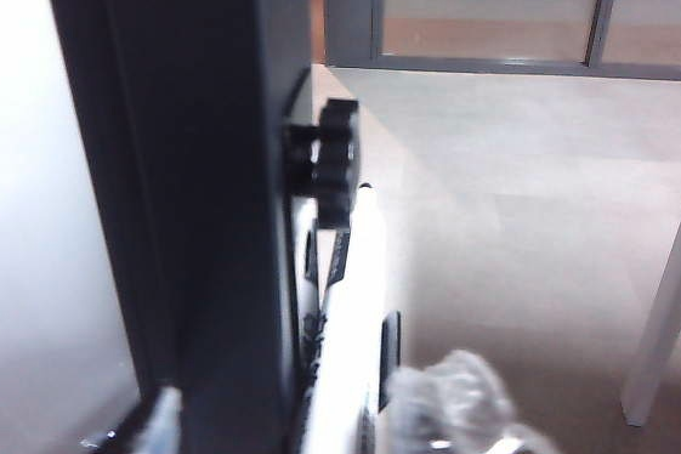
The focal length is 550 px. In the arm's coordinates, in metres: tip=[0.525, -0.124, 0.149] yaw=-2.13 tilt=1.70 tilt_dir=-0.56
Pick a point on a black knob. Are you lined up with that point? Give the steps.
Black knob: at (333, 158)
Going straight down, the gripper lands at: (285, 386)
Error right in the image: about 0.008 m
Error up in the image: about 0.010 m
Image right, in the arm's axes = (cos(yaw), sin(yaw)) = (cos(-2.13), sin(-2.13)) = (-0.531, -0.848)
Image up, in the arm's axes = (-sin(yaw), cos(yaw)) = (0.848, -0.531)
Move = error right * image right + error up * image up = 0.008 * (-0.531, -0.848) + 0.010 * (0.848, -0.531) = (0.004, -0.012) m
Goal = tip + move = (0.525, -0.124) + (0.004, -0.012) = (0.529, -0.136) m
Length of the move = sqrt(0.004^2 + (-0.012)^2) = 0.013 m
Lined up (within 0.02 m)? 0.013 < 0.02, so yes
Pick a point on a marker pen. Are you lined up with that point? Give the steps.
Marker pen: at (348, 308)
Going straight down, the gripper lands at: (285, 386)
Error right in the image: about 0.011 m
Error up in the image: about 0.029 m
Image right, in the arm's axes = (cos(yaw), sin(yaw)) = (cos(-2.13), sin(-2.13)) = (-0.531, -0.848)
Image up, in the arm's axes = (-sin(yaw), cos(yaw)) = (0.848, -0.531)
Move = error right * image right + error up * image up = 0.011 * (-0.531, -0.848) + 0.029 * (0.848, -0.531) = (0.019, -0.025) m
Goal = tip + move = (0.525, -0.124) + (0.019, -0.025) = (0.544, -0.149) m
Length of the move = sqrt(0.019^2 + (-0.025)^2) = 0.031 m
Lined up (within 0.02 m)? 0.031 >= 0.02, so no
